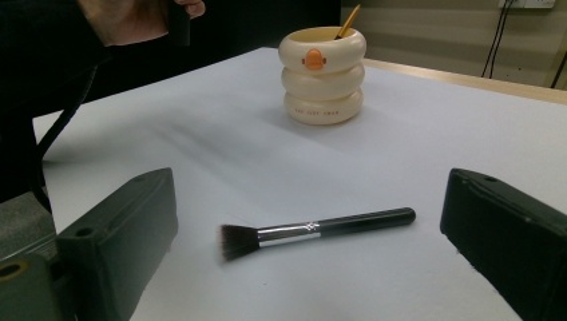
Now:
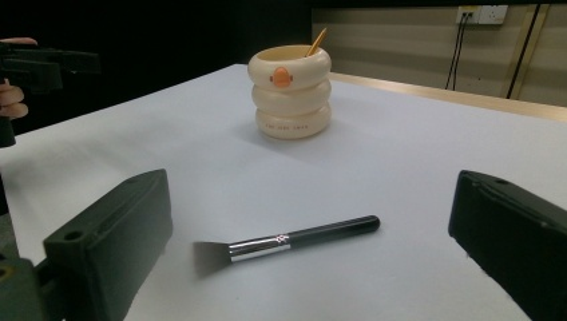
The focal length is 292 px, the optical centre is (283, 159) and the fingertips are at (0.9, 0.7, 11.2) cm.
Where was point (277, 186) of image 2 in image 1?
[306, 173]
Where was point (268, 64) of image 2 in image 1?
[300, 46]
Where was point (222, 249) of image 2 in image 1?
[251, 234]
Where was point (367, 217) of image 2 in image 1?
[401, 209]
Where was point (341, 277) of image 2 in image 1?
[373, 270]
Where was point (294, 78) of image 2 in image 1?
[328, 60]
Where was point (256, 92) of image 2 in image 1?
[286, 75]
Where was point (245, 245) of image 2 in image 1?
[274, 231]
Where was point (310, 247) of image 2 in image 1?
[341, 236]
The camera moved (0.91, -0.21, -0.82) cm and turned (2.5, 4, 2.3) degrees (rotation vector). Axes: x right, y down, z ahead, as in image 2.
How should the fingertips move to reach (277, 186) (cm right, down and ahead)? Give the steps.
Same point in image 1: (306, 173)
Lens distortion: small
Without the rotation = (306, 173) rotated by (-2.5, -4, -2.3) degrees = (286, 185)
Shift in x = 286 − 277 = 9 px, too small to triangulate
Estimated depth ≈ 29.4 cm
Right of the camera = (x − centre x) × depth / focal length = (277 − 283) × 29.4 / 292 = -0.6 cm
Down from the camera = (y − centre y) × depth / focal length = (186 − 159) × 29.4 / 292 = 2.7 cm
Offset = (right, down, depth) − fingertips = (-0.6, 2.7, 29.4) − (0.9, 0.7, 11.2) = (-1.5, 2.0, 18.2) cm
Between the fingers? no
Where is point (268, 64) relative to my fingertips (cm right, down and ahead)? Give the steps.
Same point in image 1: (300, 46)
Lens distortion: small
Without the rotation = (300, 46) rotated by (-2.5, -4, -2.3) degrees = (275, 60)
Shift in x = 275 − 268 = 7 px, too small to triangulate
Estimated depth ≈ 32.7 cm
Right of the camera = (x − centre x) × depth / focal length = (268 − 283) × 32.7 / 292 = -1.7 cm
Down from the camera = (y − centre y) × depth / focal length = (64 − 159) × 32.7 / 292 = -10.6 cm
Offset = (right, down, depth) − fingertips = (-1.7, -10.6, 32.7) − (0.9, 0.7, 11.2) = (-2.6, -11.3, 21.5) cm
Between the fingers? no
